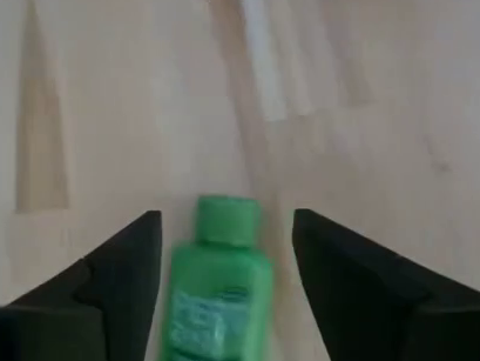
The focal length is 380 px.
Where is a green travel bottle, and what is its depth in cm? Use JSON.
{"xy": [217, 287], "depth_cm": 12.6}
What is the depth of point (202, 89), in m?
0.161
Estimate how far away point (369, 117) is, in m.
0.139
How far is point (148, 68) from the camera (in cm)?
17.0
